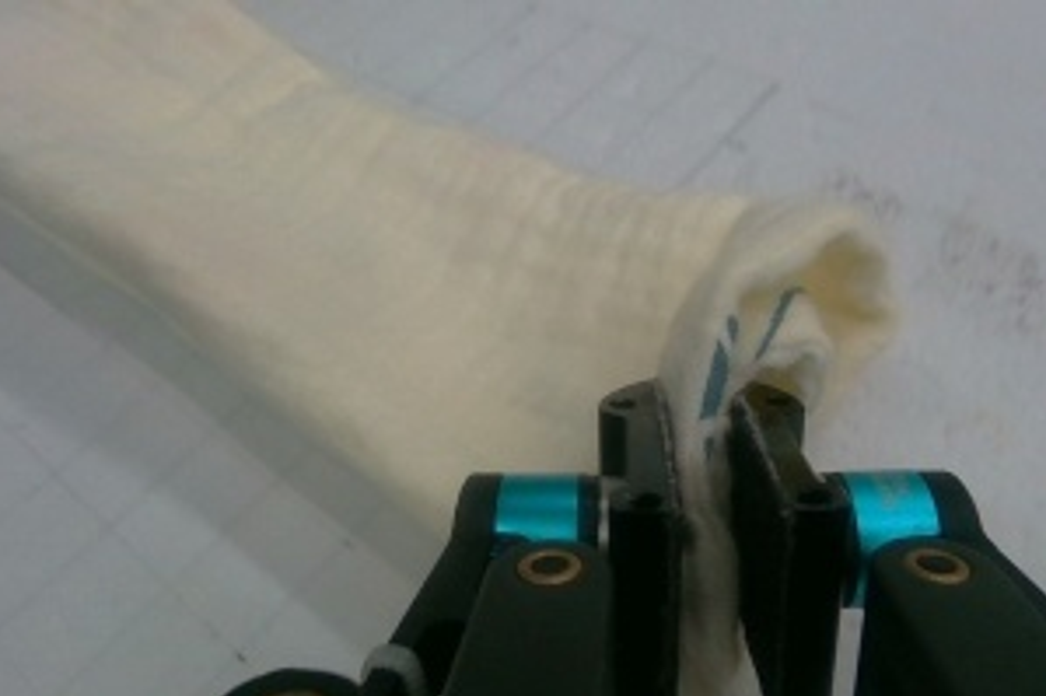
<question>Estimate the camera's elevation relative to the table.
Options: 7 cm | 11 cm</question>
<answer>11 cm</answer>
